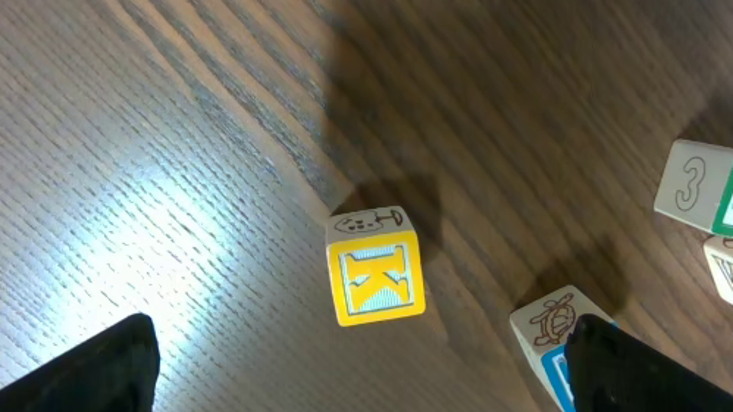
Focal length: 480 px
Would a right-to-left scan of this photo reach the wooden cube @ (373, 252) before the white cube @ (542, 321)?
no
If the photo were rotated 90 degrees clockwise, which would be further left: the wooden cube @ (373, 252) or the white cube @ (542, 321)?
the white cube
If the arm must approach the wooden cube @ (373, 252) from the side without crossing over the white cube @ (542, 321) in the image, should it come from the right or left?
left
